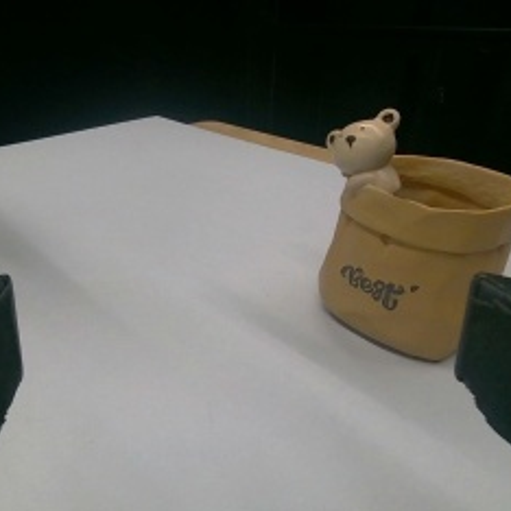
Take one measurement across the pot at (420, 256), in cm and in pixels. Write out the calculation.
Real size ≈ 10.0 cm
Opposite edges: (346, 326), (441, 157)
Apparent size = sqrt((441 - 346)^2 + (326 - 157)^2) = 194 px
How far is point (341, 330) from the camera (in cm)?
25.0
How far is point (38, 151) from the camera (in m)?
0.568
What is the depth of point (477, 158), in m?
1.648
